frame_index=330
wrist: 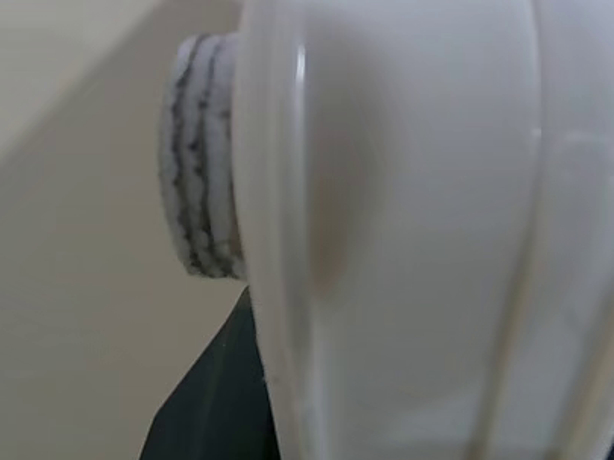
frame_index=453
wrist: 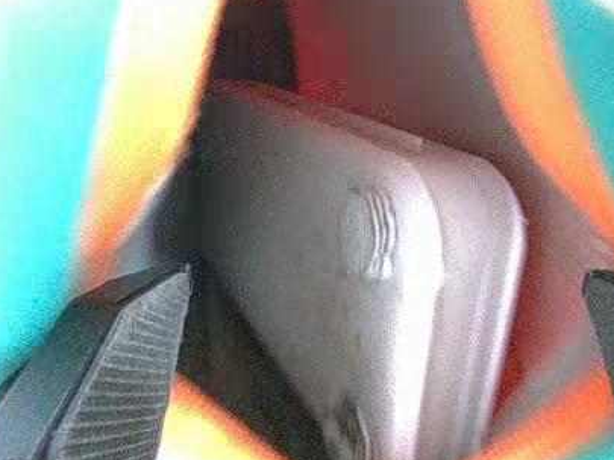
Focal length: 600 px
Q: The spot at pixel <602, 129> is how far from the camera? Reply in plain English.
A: 8.2 centimetres.
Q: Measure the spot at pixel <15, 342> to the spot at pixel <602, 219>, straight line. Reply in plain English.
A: About 8.5 centimetres apart.
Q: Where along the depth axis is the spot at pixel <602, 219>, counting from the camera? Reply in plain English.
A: Its depth is about 8.9 centimetres.
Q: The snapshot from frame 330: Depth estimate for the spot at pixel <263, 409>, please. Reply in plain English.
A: Looks like 6.5 centimetres.
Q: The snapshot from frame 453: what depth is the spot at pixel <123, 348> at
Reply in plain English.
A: Approximately 7.6 centimetres.
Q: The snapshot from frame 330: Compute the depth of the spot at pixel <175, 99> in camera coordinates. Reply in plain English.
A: Approximately 6.4 centimetres.
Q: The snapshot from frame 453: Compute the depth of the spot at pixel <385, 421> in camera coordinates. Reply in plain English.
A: The camera is 13.7 centimetres from the spot at pixel <385, 421>.
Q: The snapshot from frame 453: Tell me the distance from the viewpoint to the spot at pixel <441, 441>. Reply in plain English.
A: It's 13.7 centimetres away.
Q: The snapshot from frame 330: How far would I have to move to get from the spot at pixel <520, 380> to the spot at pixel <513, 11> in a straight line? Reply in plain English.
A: Looks like 3.5 centimetres.
